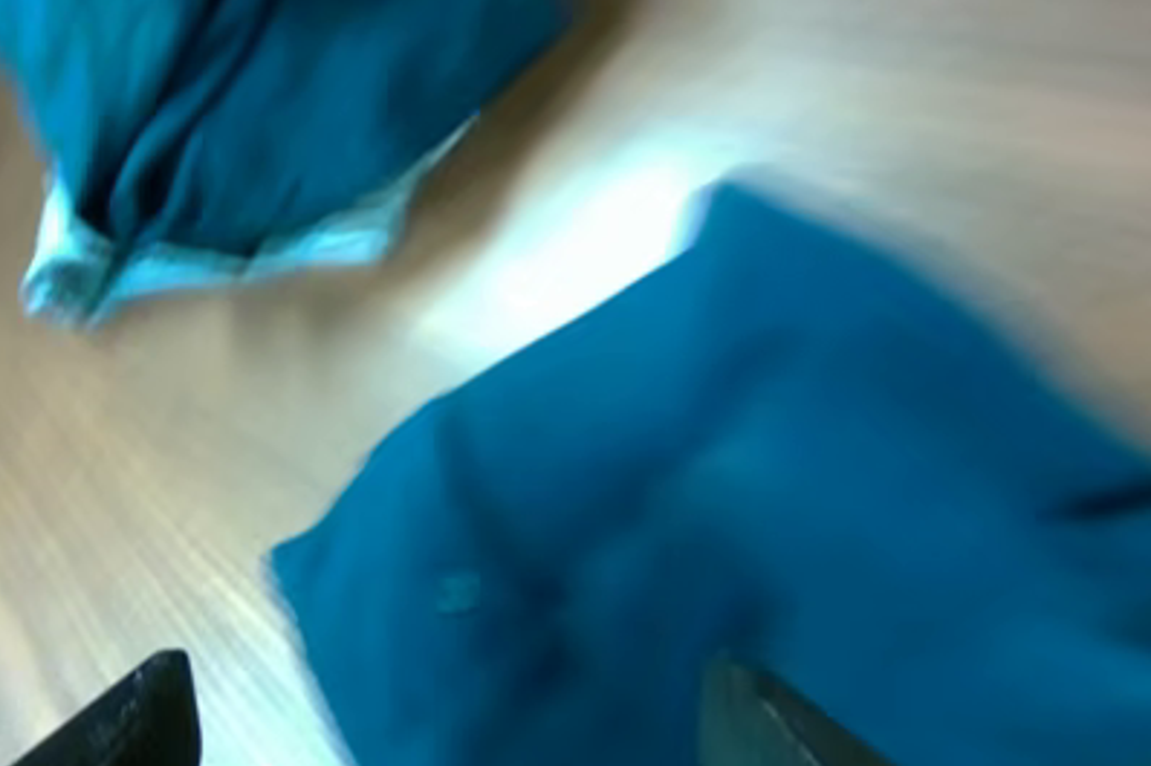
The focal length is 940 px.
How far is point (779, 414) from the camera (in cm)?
22.5
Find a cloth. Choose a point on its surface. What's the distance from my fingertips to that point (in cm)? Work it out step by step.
Where the fingertips would meet: pixel (469, 699), depth: about 9.5 cm
Cloth: pixel (258, 1), depth: about 34.6 cm
Forward = object depth - fingertip depth = 34.6 - 9.5 = 25.1 cm
Right of the fingertips: about -7.8 cm
Down from the fingertips: about -16.6 cm
Total distance = sqrt(forward^2 + right^2 + down^2) = sqrt(25.1^2 + (-7.8)^2 + (-16.6)^2) = 31.1 cm
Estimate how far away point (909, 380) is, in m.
0.217
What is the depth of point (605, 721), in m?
0.233
